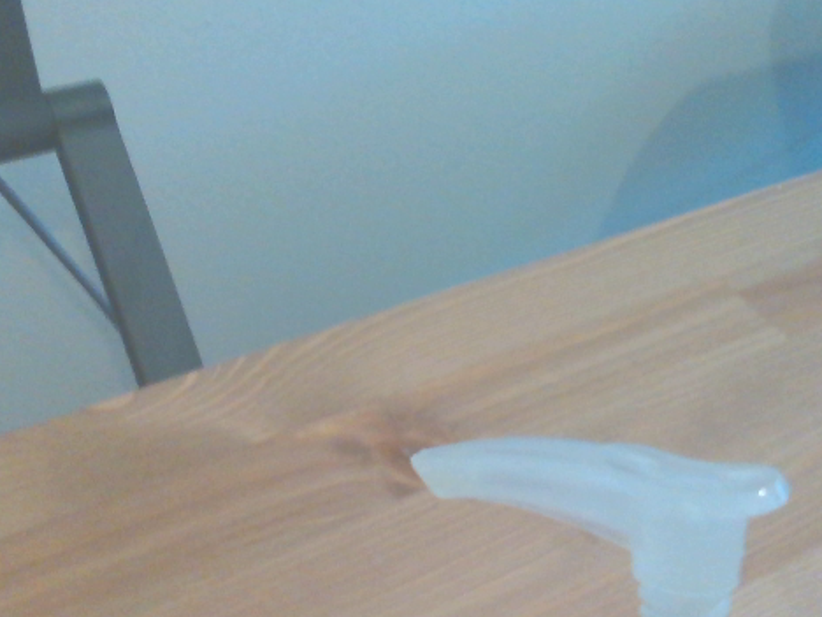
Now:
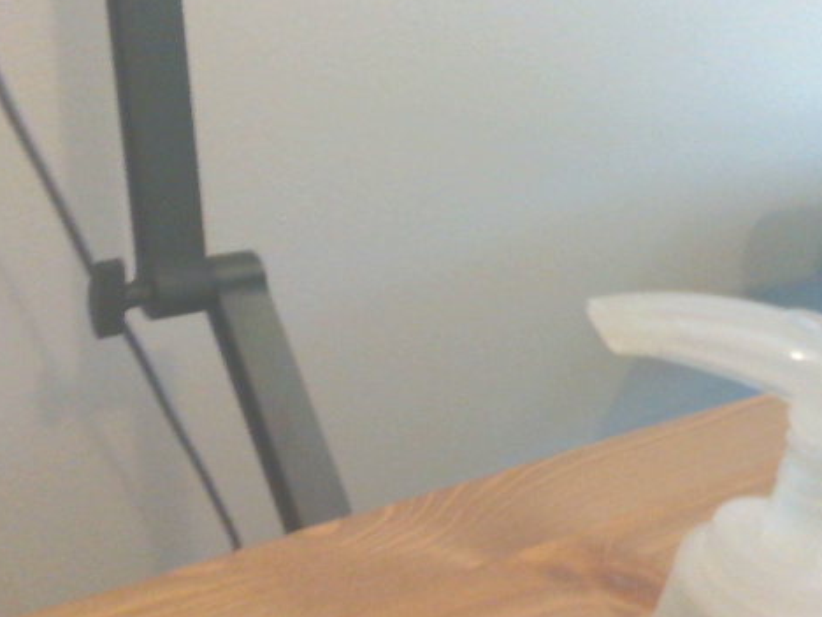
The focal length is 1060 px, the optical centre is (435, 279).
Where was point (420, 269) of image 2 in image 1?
[371, 69]
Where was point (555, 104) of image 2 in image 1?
out of view
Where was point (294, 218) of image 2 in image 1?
[214, 26]
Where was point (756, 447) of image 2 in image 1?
[624, 290]
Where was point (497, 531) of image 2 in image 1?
[298, 400]
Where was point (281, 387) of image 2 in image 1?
[126, 239]
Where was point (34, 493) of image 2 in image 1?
out of view
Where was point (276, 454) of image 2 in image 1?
[118, 309]
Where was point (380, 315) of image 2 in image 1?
[331, 119]
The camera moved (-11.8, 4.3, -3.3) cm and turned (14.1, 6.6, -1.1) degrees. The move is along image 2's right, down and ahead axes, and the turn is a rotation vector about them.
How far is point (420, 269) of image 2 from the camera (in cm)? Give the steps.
Same point in image 1: (371, 69)
Lens distortion: small
Corrected for the turn = (371, 69) rotated by (-14.1, -6.6, 1.1) degrees = (250, 329)
Disparity in x = 250 − 420 = -170 px
Pixels from centre = 250 − 435 = -185 px
Depth = (focal length × move right − pixels from centre × move ahead) / disparity = (1060 × (-11.8) − (-185) × (-3.3)) / (-170) = (-12508 − 610.5) / (-170) = -13118.5 / (-170) = 77.2 cm
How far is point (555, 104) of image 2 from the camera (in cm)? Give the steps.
Same point in image 1: out of view, so can't triangulate
Depth by eye ≈ 78.2 cm
